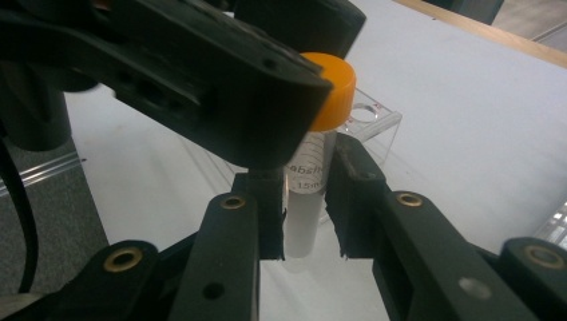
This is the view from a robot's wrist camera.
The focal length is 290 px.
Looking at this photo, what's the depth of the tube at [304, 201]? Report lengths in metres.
roughly 0.095 metres
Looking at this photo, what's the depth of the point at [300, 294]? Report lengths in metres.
roughly 0.171 metres
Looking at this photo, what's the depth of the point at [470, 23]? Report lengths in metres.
roughly 0.472 metres
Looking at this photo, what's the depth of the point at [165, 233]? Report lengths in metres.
roughly 0.197 metres
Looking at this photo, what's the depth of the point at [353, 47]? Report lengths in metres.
roughly 0.374 metres
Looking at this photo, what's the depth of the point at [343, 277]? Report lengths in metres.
roughly 0.178 metres
